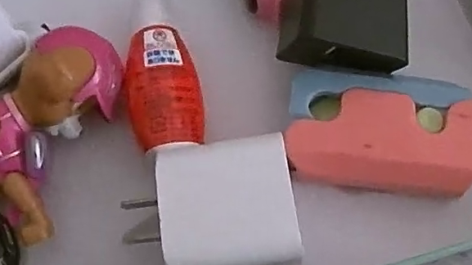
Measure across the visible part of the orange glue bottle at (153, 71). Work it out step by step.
Physical span ≈ 2.6 cm
Edge pixels: (125, 76), (194, 65)
Span in the image = sqrt((194 - 125)^2 + (76 - 65)^2) = 70 px
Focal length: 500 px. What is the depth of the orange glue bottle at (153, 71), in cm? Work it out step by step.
Distance from the camera = focal length * physical span / span in the image = 500 * 2.6 / 70 = 18.6 cm
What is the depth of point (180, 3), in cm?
21.4
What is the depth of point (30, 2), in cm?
22.8
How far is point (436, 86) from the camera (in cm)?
16.3
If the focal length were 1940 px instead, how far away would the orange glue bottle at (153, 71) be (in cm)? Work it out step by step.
Distance from the camera = focal length * physical span / span in the image = 1940 * 2.6 / 70 = 72.1 cm
